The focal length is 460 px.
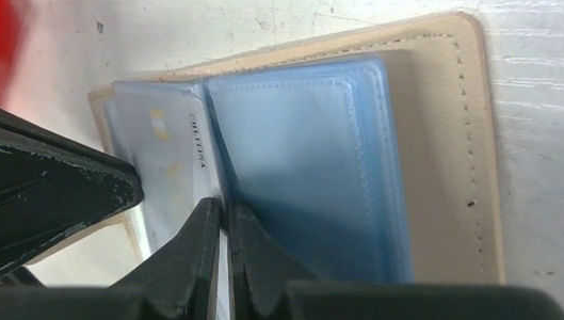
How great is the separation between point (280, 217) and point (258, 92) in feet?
0.121

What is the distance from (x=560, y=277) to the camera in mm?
97

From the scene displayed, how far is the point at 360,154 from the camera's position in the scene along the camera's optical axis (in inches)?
4.23

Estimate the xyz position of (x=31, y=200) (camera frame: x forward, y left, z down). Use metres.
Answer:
(0.157, 0.090, 0.014)

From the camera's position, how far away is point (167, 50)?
152mm

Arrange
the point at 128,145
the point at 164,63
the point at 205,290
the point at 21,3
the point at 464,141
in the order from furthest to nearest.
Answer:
the point at 21,3 → the point at 128,145 → the point at 164,63 → the point at 464,141 → the point at 205,290

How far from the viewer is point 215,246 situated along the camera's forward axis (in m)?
0.100

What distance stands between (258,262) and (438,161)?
4.5 centimetres

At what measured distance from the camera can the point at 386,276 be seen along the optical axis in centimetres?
11.4

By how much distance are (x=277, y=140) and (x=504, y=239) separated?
58 mm

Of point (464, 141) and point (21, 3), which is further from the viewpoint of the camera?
point (21, 3)

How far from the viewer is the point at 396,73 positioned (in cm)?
10.4

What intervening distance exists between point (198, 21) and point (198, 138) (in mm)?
36

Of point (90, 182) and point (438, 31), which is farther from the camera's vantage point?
point (90, 182)

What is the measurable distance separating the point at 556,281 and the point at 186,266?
7.3 cm

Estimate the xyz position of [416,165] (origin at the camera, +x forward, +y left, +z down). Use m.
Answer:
(0.108, -0.030, 0.001)

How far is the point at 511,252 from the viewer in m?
0.102

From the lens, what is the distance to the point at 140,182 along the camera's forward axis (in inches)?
7.23

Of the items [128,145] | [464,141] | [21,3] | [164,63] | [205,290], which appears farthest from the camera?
[21,3]

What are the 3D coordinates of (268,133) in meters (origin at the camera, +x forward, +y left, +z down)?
(0.128, 0.004, -0.007)

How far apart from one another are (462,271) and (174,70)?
0.105m

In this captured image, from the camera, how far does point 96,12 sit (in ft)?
0.569

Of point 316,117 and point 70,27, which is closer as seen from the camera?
point 316,117
